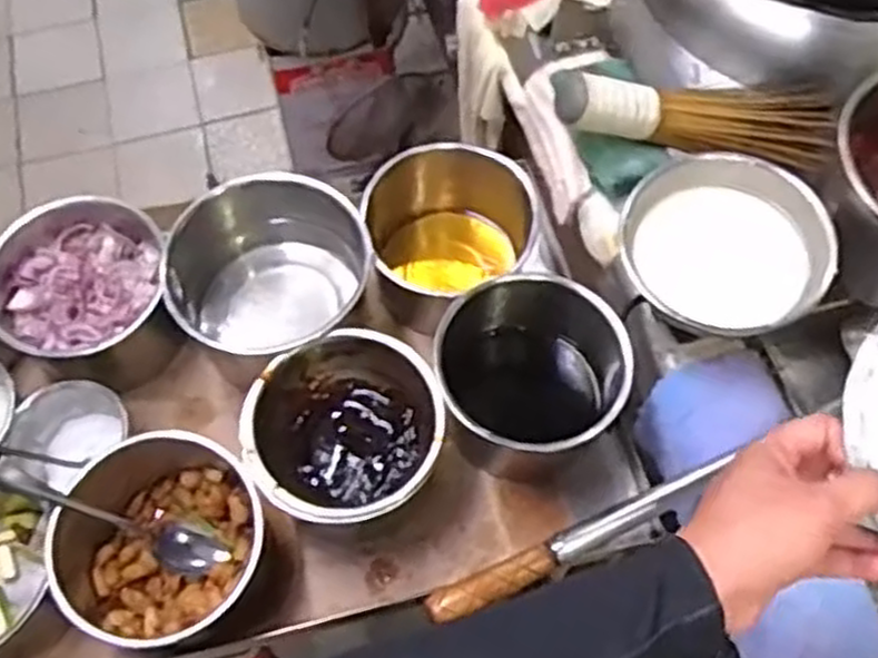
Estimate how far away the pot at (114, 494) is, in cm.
67.7
